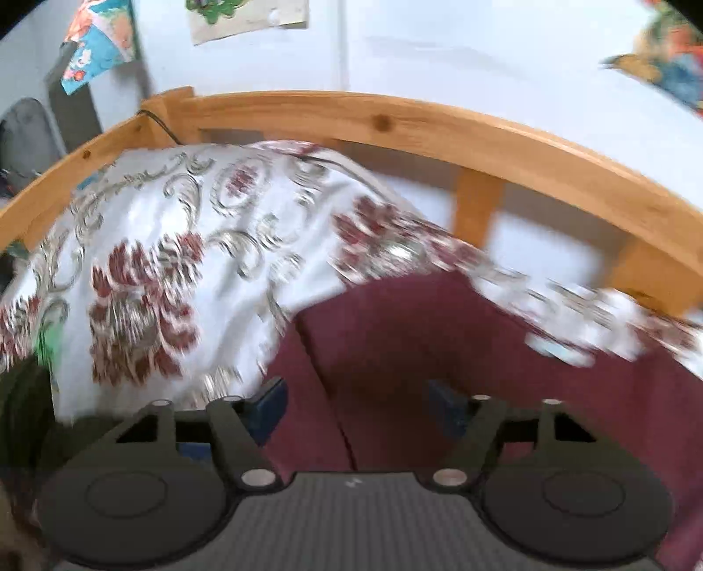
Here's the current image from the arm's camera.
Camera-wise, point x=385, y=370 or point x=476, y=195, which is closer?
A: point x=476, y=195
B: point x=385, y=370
B
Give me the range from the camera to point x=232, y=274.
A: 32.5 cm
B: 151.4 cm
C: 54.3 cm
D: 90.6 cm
A
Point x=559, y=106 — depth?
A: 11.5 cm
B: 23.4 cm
B
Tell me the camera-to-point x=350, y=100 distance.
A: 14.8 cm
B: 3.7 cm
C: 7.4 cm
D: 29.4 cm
D
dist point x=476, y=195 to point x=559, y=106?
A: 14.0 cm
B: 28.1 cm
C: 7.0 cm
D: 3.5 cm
A
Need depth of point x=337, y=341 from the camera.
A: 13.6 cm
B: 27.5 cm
B
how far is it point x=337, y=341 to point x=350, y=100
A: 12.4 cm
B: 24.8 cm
B
